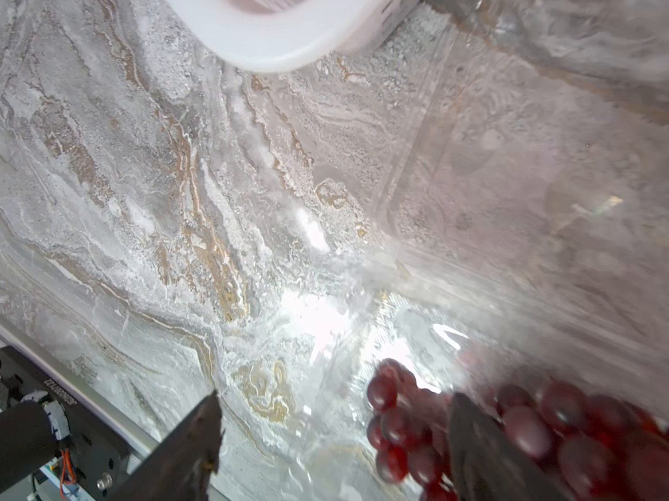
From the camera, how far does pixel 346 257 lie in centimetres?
19.4

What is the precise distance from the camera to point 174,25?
0.695ft

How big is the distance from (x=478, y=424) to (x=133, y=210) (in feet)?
0.90

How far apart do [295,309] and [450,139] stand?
0.14 metres

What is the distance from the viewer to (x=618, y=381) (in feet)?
0.51

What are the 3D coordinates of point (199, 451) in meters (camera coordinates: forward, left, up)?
(0.088, 0.039, -0.055)

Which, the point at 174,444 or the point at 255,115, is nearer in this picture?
the point at 174,444

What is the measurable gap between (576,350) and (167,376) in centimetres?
29.3

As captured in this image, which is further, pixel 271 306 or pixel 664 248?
pixel 271 306

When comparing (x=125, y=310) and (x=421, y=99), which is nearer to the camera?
(x=421, y=99)

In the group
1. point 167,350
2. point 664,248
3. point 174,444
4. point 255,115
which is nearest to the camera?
point 174,444

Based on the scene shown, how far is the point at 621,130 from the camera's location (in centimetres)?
14.3

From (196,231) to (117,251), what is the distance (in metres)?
0.09

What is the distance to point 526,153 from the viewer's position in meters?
0.16

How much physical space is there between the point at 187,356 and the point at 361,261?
0.552 feet

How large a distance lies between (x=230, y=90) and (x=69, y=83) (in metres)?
0.17

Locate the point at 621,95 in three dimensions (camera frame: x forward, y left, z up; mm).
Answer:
(141, -134, 68)

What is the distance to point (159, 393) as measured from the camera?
26.4 centimetres

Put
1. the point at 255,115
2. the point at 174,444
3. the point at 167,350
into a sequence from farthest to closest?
the point at 167,350 > the point at 255,115 > the point at 174,444

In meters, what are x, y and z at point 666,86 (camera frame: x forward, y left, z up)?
(0.136, -0.149, 0.069)

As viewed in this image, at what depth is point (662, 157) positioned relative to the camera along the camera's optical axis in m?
0.14

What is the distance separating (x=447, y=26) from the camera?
0.16 meters

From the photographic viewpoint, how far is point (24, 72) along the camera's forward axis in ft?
0.88
